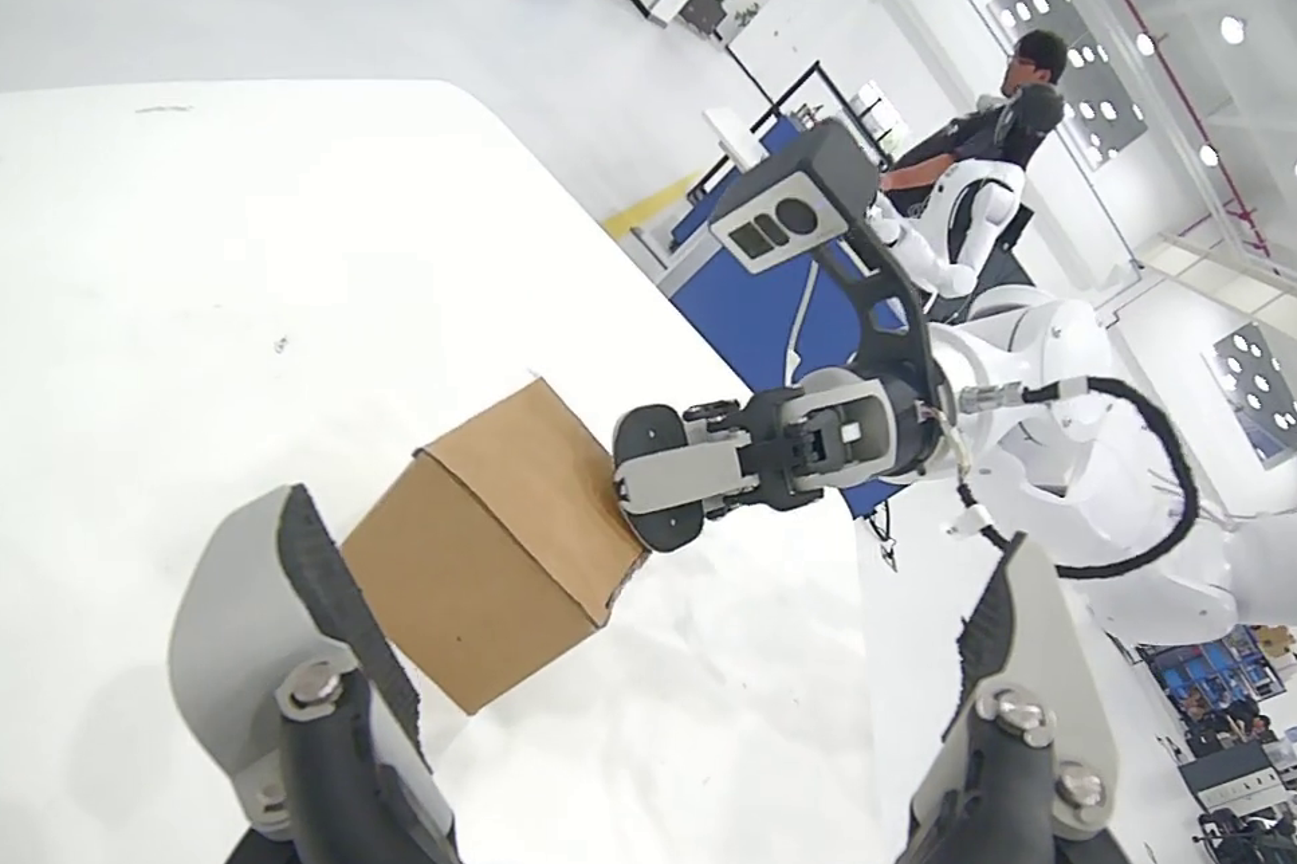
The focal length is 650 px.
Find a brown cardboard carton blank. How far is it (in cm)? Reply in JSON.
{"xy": [502, 548], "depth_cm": 20.1}
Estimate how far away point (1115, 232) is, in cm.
625.2
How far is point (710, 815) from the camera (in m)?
0.316
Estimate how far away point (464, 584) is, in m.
0.209
